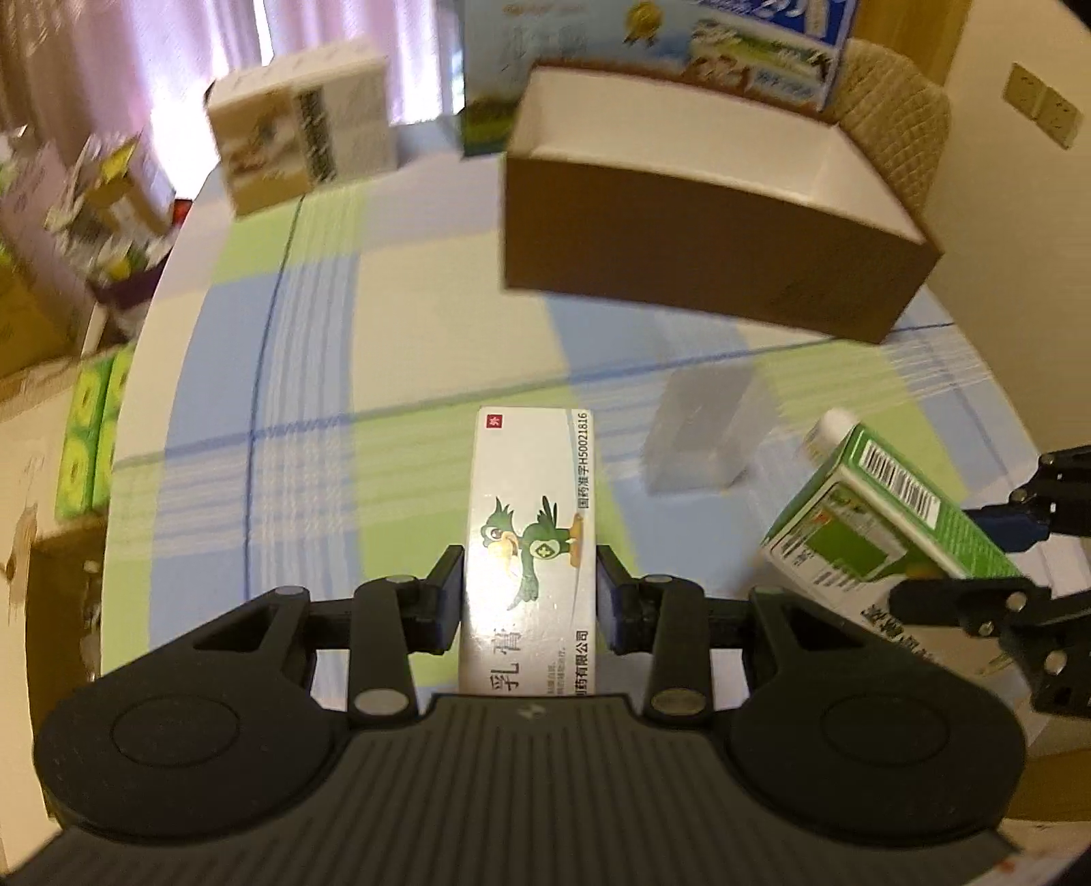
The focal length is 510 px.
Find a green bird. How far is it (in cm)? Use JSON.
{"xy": [543, 540], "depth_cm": 15.2}
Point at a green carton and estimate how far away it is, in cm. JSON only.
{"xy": [869, 524], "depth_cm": 14.6}
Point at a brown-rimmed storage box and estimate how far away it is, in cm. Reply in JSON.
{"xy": [646, 189], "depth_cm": 29.7}
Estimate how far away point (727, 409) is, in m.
0.237
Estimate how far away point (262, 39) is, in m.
0.889
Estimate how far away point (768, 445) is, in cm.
32.5
